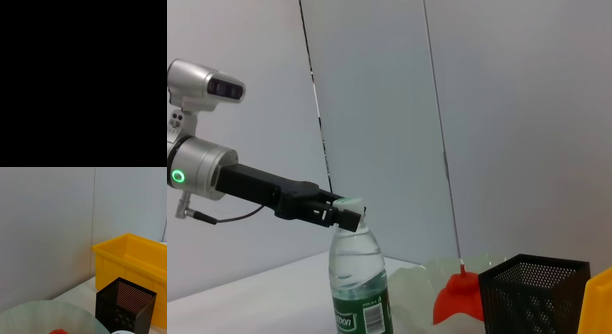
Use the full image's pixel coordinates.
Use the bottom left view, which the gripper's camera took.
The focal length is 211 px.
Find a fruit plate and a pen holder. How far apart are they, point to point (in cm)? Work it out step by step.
Fruit plate: pixel (44, 317), depth ≈ 40.3 cm
Pen holder: pixel (123, 309), depth ≈ 31.4 cm
Difference in the image plane ≈ 13.3 cm
Depth difference = 40.3 - 31.4 = 8.9 cm
Distance = √(difference in the image plane² + depth difference²) = √(13.3² + 8.9²) = 16.0 cm
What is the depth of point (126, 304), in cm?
39.7
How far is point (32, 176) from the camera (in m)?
0.381
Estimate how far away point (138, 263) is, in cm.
55.2
